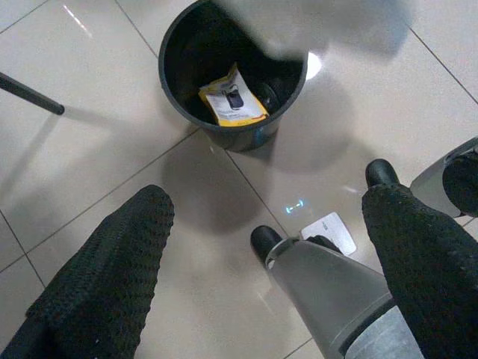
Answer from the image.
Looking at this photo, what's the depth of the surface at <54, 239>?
Approx. 71.7 centimeters

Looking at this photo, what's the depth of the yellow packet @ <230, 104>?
Approx. 65.2 centimeters

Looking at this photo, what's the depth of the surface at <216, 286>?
Approx. 67.7 centimeters

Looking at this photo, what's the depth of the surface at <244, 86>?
Approx. 64.8 centimeters

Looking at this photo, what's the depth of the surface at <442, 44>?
Approx. 73.0 centimeters

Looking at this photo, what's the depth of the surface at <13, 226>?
Approx. 72.5 centimeters

